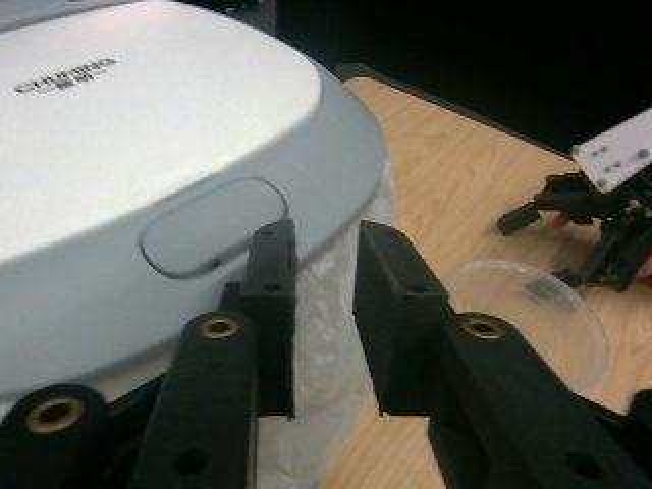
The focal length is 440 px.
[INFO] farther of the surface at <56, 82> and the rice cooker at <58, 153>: the surface at <56, 82>
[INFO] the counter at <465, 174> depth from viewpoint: 54.8cm
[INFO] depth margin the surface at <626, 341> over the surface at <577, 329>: 6.3cm
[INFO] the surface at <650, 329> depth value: 41.3cm
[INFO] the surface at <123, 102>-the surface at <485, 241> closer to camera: the surface at <123, 102>
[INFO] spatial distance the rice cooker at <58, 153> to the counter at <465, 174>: 49.0cm
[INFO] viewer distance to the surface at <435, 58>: 103.7cm
